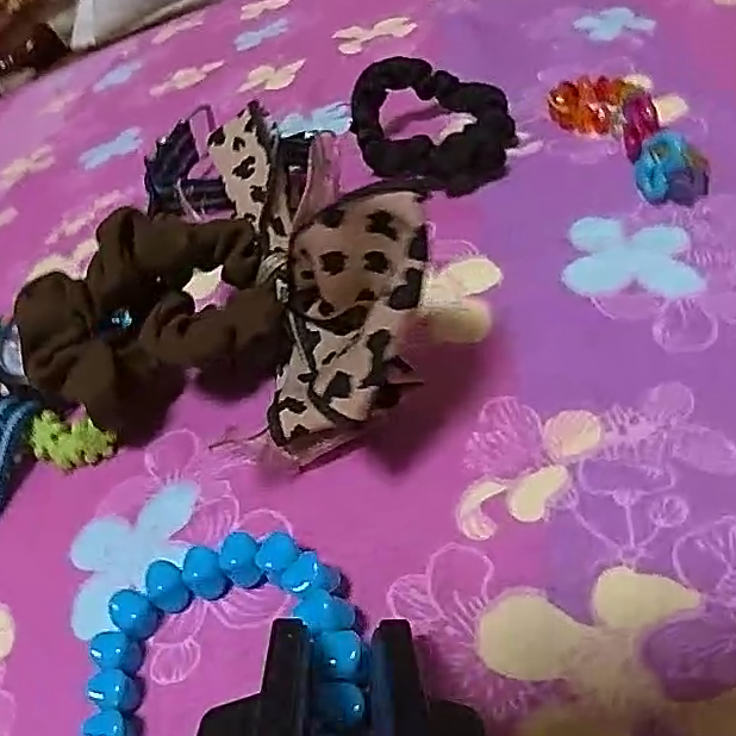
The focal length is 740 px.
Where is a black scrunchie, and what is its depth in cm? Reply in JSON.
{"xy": [466, 158], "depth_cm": 20.5}
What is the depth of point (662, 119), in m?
0.211
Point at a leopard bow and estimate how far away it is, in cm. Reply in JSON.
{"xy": [347, 266], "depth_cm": 14.5}
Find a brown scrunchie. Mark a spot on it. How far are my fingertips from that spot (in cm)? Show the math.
Where the fingertips would meet: pixel (329, 660), depth ~ 12.9 cm
Brown scrunchie: pixel (122, 373), depth ~ 17.5 cm
Forward = object depth - fingertip depth = 17.5 - 12.9 = 4.6 cm
Right of the fingertips ~ -5.0 cm
Down from the fingertips ~ -5.7 cm
Distance = sqrt(forward**2 + right**2 + down**2) = sqrt(4.6**2 + (-5.0)**2 + (-5.7)**2) = 8.9 cm
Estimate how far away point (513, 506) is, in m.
0.142
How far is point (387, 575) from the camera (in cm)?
14.2
